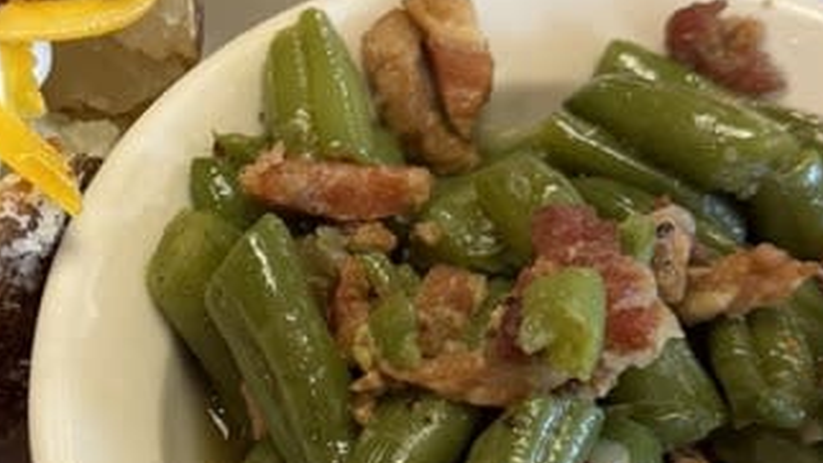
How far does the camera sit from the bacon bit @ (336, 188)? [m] 0.329 meters.
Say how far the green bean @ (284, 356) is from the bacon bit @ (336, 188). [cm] 2.5 centimeters.
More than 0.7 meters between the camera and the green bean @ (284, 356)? No.
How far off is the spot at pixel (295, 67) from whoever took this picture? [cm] 34.0 centimeters.
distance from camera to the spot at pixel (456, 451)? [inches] 12.0 inches.
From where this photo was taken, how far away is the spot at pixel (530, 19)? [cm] 35.3 centimeters.
